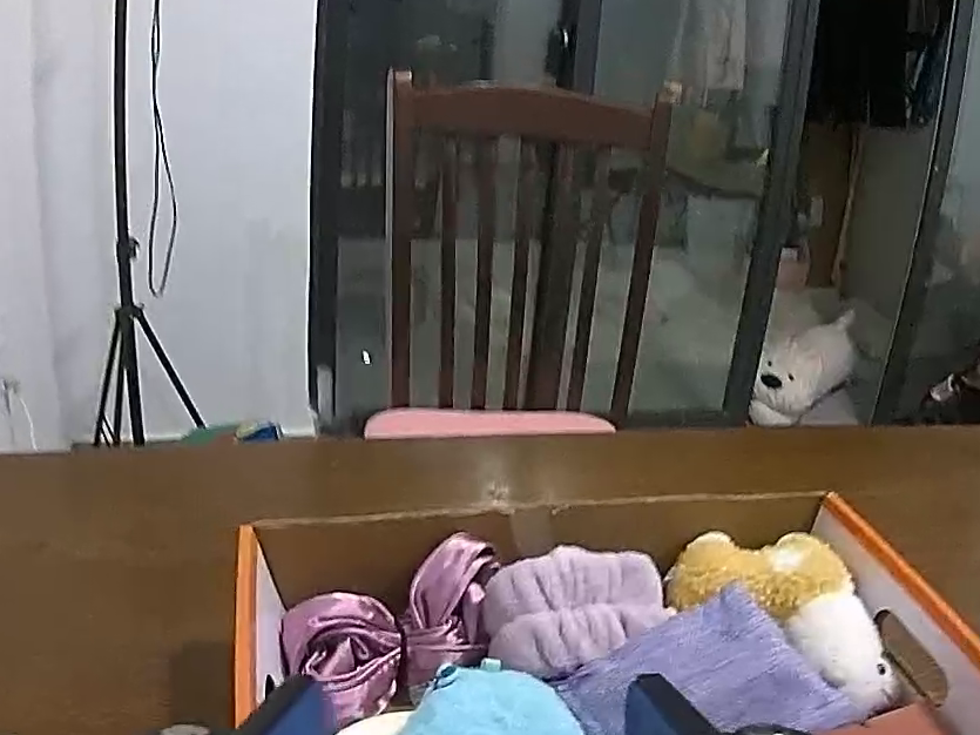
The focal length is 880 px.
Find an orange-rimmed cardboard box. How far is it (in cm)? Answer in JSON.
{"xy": [940, 624], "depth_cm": 38.3}
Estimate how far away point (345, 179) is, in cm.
185.5
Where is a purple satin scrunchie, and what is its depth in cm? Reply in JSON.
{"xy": [389, 635], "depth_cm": 40.1}
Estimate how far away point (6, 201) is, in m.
1.409
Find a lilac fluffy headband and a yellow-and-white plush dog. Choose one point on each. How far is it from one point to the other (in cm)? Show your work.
Lilac fluffy headband: at (570, 612), depth ≈ 40.1 cm
Yellow-and-white plush dog: at (799, 606), depth ≈ 42.2 cm
Gap across the image ≈ 12.0 cm
Depth gap = 42.2 − 40.1 = 2.1 cm
Distance = √(gap across the image² + depth gap²) = √(12.0² + 2.1²) = 12.2 cm
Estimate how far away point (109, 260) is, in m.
1.719
